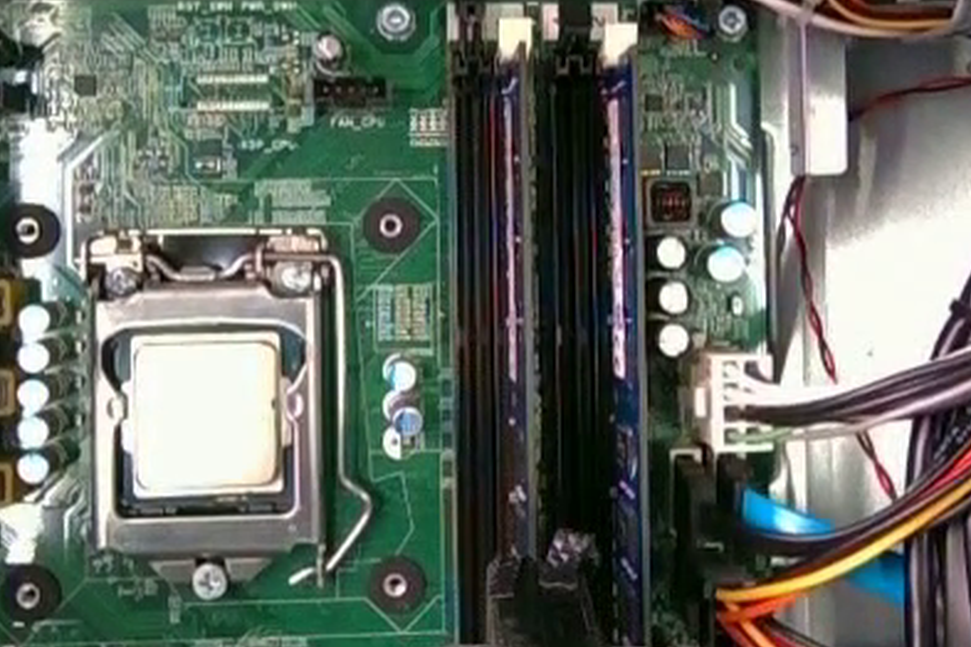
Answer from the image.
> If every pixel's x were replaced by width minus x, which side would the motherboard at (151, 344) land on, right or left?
Right.
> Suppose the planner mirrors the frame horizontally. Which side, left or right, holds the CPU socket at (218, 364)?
Right.
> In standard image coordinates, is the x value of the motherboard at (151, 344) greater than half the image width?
No.
